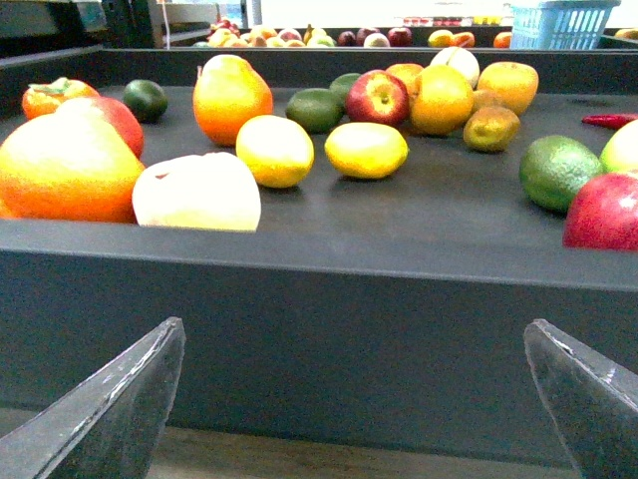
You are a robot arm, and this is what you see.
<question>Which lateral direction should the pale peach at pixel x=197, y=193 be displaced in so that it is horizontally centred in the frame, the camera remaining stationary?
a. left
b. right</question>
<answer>b</answer>
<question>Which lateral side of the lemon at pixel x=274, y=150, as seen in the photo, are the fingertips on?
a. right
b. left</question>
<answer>a</answer>
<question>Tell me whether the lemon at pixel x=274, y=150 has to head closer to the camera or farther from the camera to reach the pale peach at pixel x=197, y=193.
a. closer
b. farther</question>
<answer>a</answer>
